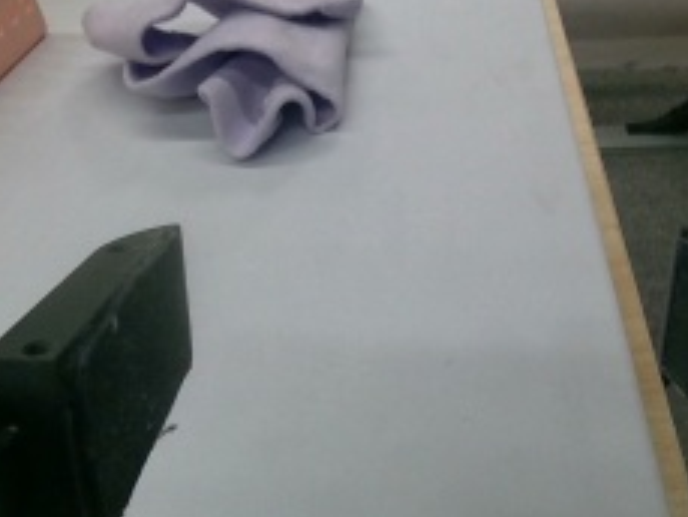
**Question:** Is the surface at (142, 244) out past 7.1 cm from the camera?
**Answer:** yes

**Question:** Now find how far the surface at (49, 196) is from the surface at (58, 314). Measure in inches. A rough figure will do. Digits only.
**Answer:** 7

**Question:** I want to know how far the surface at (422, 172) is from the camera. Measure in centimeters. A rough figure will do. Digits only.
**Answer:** 22

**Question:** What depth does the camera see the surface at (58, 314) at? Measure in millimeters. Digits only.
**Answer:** 73

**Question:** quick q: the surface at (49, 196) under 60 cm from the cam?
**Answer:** yes

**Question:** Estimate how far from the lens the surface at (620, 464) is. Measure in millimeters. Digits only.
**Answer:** 132

